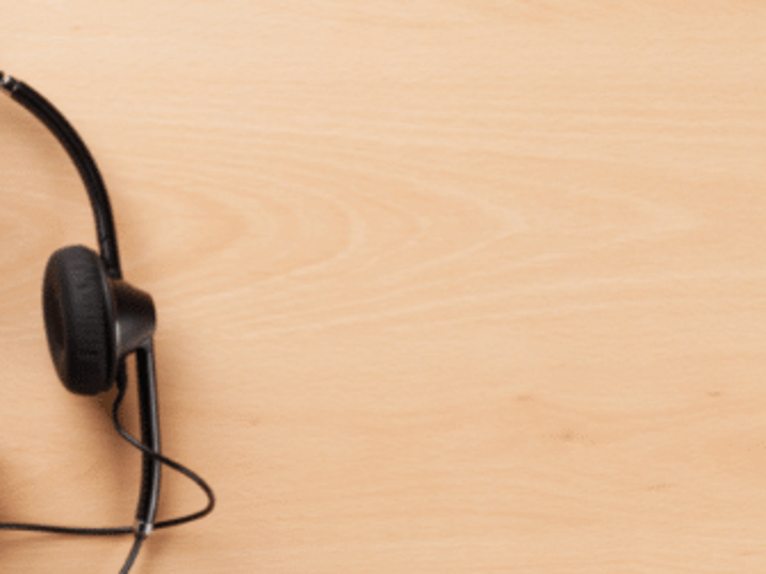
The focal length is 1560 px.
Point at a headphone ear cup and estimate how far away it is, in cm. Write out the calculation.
Position in the image: (80, 320)
Edges: (71, 247), (90, 395)
Size in the image = √((90 - 71)² + (395 - 247)²) = 149 px
Physical size ≈ 5.5 cm
Depth = focal length × physical size / size in the image = 1560 × 5.5 / 149 = 57.6 cm
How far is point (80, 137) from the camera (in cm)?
62.0
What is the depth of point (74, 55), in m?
0.63
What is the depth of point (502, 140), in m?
0.64
